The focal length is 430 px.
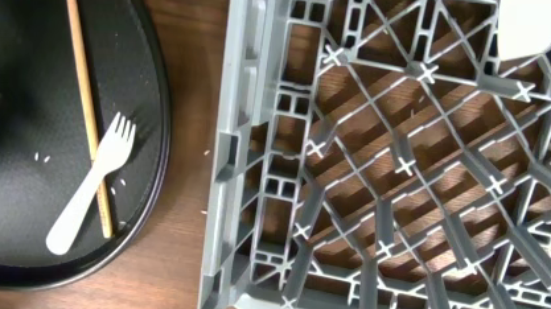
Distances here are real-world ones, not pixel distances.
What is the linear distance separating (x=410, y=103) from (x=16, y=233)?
382mm

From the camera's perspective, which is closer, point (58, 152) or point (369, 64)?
point (369, 64)

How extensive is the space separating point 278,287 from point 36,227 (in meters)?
0.24

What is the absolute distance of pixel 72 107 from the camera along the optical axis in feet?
1.27

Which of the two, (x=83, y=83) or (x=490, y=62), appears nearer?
(x=490, y=62)

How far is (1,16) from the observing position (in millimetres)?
381

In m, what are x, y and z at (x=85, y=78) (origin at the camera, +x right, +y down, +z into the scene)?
(-0.155, -0.062, 0.374)

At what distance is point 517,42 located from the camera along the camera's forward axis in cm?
18.0

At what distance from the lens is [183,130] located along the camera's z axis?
37.0 cm

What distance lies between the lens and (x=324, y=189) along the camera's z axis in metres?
0.34

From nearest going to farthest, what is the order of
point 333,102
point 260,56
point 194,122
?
point 260,56 → point 333,102 → point 194,122

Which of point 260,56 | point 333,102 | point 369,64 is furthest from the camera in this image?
point 333,102

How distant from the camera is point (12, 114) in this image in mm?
401

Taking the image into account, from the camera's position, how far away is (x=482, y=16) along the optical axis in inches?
11.47

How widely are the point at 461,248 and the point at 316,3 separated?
7.80 inches

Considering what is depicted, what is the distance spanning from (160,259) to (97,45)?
192 millimetres

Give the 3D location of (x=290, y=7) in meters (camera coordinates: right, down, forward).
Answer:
(0.011, -0.105, 0.313)

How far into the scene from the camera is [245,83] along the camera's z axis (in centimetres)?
28.3

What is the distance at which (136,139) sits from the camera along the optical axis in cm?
37.8

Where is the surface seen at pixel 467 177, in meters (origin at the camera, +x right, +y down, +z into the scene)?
(0.151, 0.018, 0.324)

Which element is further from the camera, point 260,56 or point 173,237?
point 173,237

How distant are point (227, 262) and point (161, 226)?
11.0 centimetres

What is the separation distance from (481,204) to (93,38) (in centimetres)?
33.6
